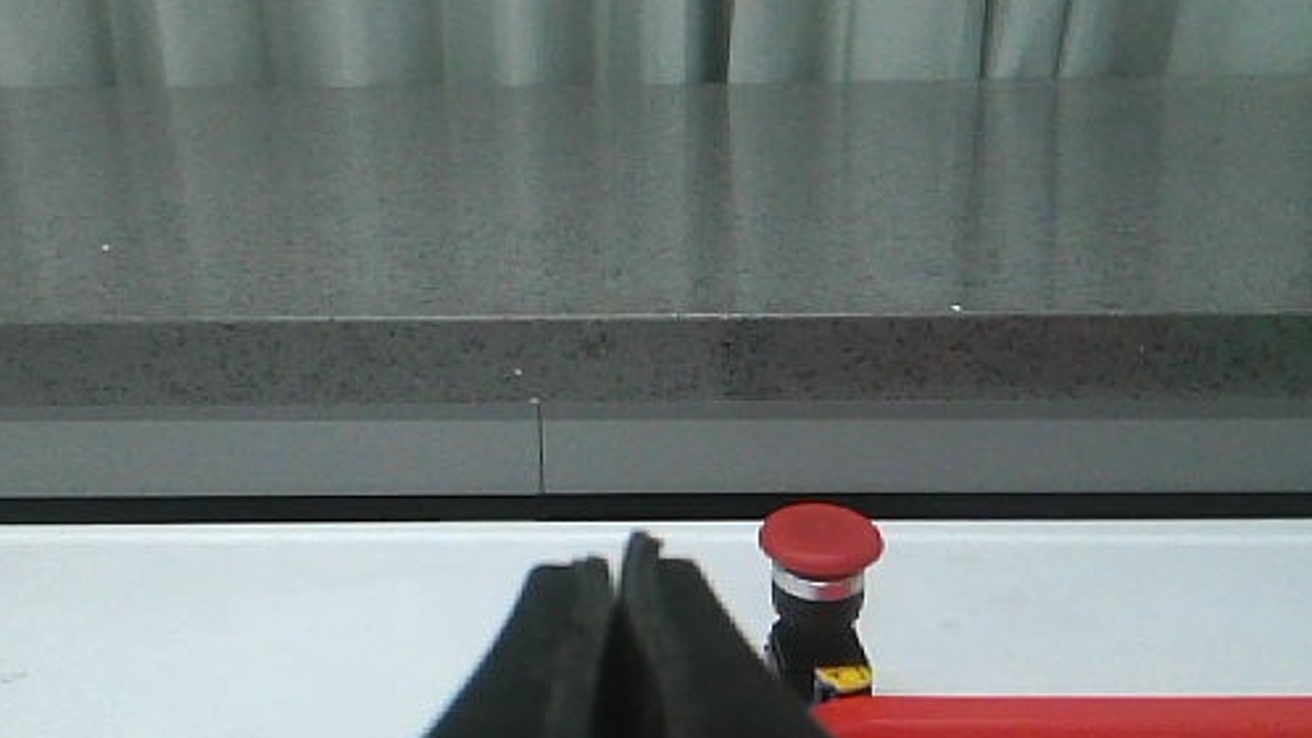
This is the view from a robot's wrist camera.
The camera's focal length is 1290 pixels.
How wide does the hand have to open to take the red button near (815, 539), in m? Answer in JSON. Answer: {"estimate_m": 0.037}
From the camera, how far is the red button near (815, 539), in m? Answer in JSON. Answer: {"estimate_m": 0.402}
